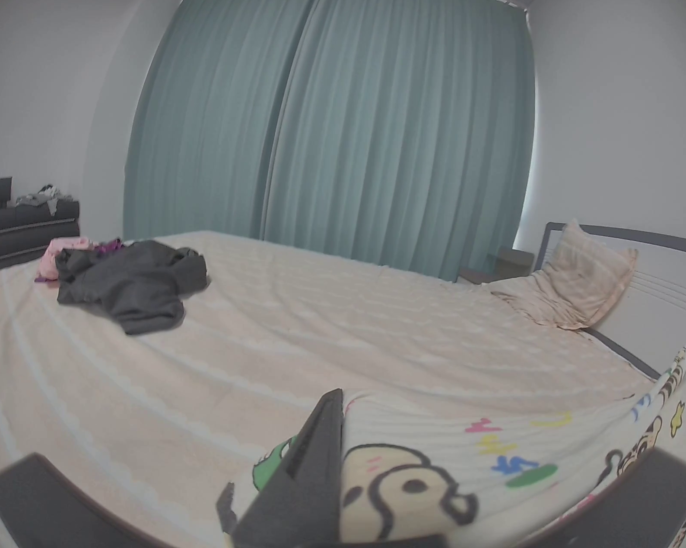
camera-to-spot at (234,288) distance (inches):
18.8
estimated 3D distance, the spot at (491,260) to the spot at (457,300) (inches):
37.2
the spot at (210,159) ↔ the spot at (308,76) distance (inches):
35.6
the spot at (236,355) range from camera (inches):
10.6
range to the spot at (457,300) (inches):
28.8
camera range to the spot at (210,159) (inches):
54.7
